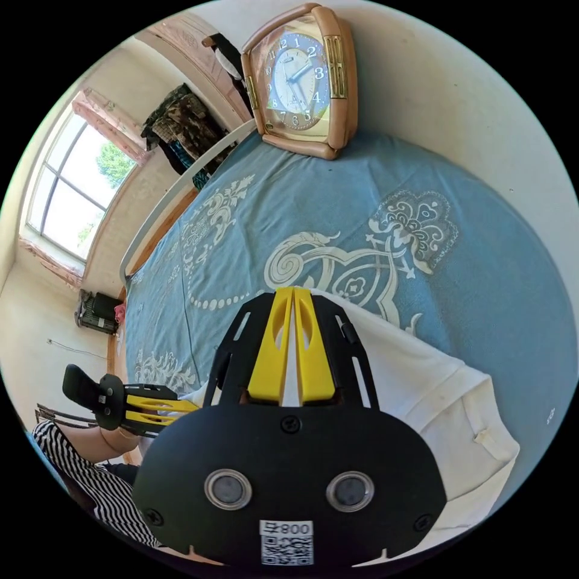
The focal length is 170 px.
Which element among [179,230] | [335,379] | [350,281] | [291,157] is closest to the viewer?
[335,379]

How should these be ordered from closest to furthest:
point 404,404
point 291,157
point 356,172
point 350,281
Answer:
point 404,404, point 350,281, point 356,172, point 291,157

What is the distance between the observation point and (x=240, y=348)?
75mm

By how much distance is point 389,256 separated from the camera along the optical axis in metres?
0.175

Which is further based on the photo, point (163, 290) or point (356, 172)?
point (163, 290)

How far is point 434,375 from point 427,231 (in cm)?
16.3

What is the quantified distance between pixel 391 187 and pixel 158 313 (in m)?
0.581

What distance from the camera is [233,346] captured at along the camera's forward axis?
76 mm

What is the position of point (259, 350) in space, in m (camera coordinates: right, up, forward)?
(-0.015, -0.025, 0.075)

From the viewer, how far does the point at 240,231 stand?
0.315 meters

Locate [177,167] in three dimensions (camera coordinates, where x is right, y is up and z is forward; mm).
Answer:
(-1439, 1624, 1509)

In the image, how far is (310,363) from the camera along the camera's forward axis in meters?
0.070

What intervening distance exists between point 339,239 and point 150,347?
1.677 feet

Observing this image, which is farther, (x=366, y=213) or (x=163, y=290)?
(x=163, y=290)

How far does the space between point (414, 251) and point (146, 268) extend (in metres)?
0.811

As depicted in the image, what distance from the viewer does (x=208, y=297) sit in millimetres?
296

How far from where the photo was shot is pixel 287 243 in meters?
0.250

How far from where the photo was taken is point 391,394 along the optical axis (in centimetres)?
13.1

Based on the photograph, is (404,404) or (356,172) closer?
(404,404)

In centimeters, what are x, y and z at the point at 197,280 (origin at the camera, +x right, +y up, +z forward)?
(-19.9, 3.2, 33.2)

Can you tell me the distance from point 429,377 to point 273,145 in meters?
0.633

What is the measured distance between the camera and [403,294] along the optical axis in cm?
15.6

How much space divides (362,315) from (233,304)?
0.622ft
